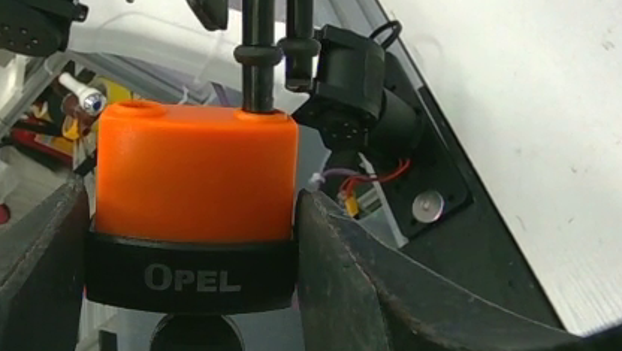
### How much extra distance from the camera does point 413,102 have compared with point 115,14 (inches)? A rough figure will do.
7 inches.

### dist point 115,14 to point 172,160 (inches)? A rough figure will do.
15 inches.

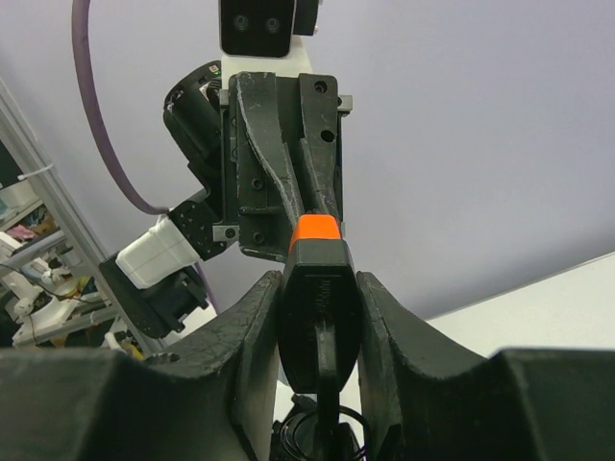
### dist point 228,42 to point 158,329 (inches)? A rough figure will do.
16 inches.

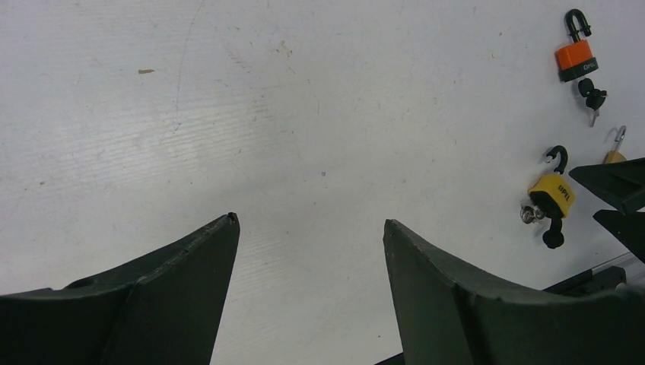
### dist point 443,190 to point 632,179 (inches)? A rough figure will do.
7 inches.

